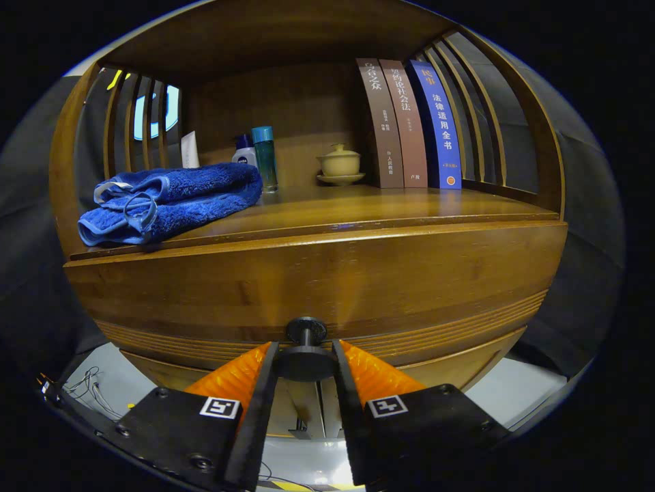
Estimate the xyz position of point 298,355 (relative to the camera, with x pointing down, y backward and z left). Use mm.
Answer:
(63, -99, 13)

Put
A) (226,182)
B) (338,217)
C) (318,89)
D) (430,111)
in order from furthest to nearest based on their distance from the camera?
1. (318,89)
2. (430,111)
3. (226,182)
4. (338,217)

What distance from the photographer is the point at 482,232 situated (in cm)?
11.8

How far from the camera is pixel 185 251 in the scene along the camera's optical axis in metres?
0.12

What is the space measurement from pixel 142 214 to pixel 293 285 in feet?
0.39

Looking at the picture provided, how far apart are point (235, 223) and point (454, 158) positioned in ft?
1.01

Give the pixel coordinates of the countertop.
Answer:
(382, 206)

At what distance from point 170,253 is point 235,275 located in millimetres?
50

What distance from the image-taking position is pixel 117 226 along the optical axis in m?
0.12

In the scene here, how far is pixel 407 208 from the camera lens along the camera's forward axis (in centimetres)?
15.7

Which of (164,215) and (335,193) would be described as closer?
(164,215)

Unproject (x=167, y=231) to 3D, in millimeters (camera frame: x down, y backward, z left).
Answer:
(-13, -128, 111)

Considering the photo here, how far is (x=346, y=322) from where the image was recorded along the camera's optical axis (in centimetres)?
13.1

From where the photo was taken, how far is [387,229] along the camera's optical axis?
0.12m

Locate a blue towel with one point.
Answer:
(167, 202)

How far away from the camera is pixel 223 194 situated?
0.663 ft

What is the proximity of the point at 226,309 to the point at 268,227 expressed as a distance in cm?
6.6

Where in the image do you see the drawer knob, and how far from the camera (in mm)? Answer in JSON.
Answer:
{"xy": [306, 356], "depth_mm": 99}

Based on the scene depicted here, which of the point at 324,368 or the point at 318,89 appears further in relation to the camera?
the point at 318,89

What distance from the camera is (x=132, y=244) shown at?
0.12 meters
